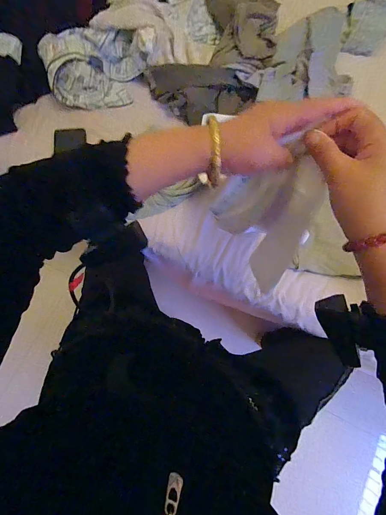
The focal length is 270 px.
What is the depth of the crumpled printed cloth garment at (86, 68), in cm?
68.0
